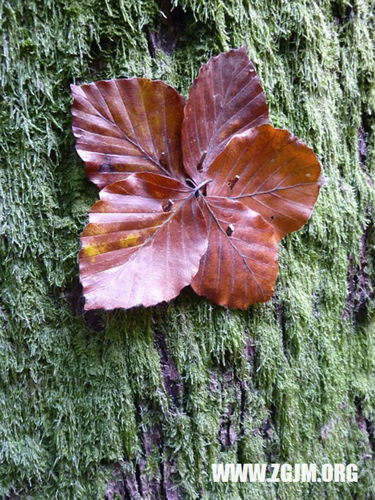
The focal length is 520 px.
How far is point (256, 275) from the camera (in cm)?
27.7
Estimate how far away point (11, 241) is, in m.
0.26
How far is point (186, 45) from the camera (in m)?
0.28
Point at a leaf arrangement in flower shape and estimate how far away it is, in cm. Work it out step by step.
Location: (187, 187)
Opposite edges: (149, 305), (231, 50)
Size in pixels = sqrt((231 - 149)^2 + (305 - 50)^2) = 268 px
Real size ≈ 14.0 cm
Depth = focal length * real size / size in pixels = 520 * 14.0 / 268 = 27.2 cm
